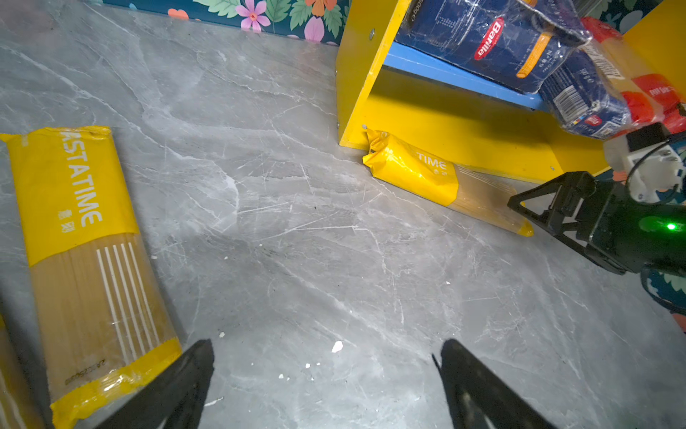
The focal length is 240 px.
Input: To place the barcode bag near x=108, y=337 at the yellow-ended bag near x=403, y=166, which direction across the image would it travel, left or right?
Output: Right.
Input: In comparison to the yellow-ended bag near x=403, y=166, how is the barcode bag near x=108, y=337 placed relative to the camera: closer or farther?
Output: Closer.
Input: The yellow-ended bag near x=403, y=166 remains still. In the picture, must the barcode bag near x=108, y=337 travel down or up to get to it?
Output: Up.
